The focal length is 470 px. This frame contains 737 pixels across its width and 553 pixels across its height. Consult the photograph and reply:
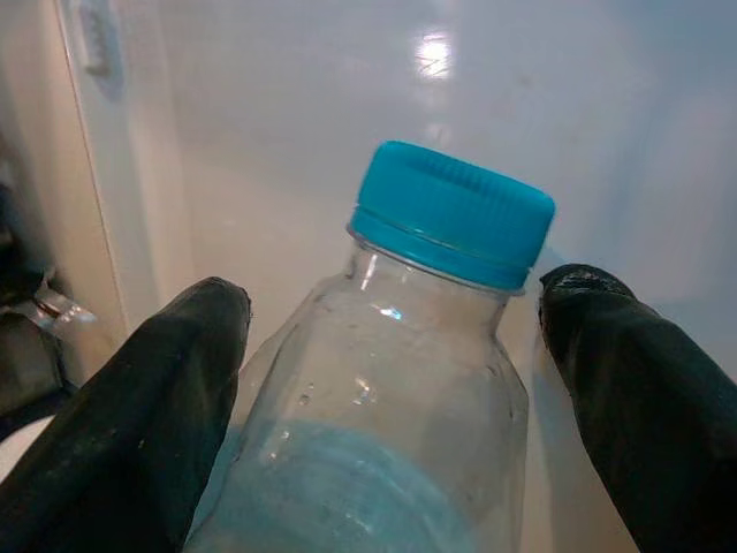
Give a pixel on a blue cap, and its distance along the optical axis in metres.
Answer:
(451,212), 0.074 metres

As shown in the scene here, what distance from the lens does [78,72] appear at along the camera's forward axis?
29.9 centimetres

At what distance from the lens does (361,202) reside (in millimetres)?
82

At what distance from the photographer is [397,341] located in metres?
0.084

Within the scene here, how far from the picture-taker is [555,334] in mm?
91

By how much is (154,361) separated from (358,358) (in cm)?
3.5

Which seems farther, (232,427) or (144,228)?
(144,228)

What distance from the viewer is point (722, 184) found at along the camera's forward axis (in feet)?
0.289

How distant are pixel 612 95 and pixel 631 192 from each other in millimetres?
21

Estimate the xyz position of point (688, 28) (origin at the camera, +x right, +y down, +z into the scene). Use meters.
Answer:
(0.061, -0.046, 0.086)

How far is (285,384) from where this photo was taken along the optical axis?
0.087 meters

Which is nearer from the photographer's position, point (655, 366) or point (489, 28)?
point (655, 366)

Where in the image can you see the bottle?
(392, 393)

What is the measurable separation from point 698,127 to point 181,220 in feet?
0.837

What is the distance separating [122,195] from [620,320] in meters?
0.321

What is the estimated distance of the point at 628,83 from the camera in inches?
3.71

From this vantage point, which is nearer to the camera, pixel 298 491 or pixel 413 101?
pixel 298 491

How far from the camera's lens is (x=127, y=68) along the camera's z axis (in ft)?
0.853

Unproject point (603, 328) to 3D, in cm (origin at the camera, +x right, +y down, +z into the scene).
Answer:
(3.9, 0.9, 7.5)
